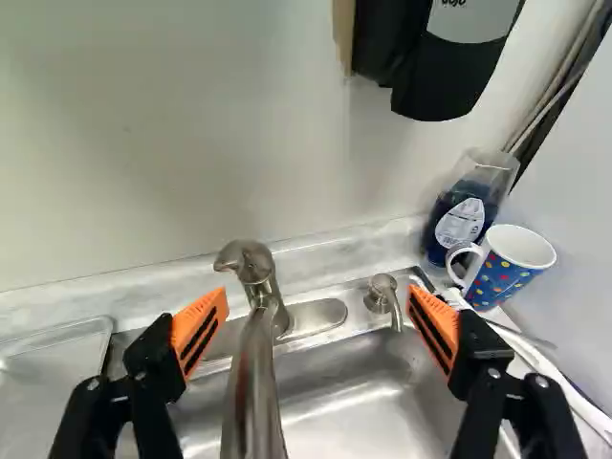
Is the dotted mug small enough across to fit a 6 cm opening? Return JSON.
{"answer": false}
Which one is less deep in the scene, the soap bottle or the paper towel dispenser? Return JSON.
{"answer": "paper towel dispenser"}
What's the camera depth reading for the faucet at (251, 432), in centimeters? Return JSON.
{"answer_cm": 13.7}
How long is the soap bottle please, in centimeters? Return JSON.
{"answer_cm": 21.3}
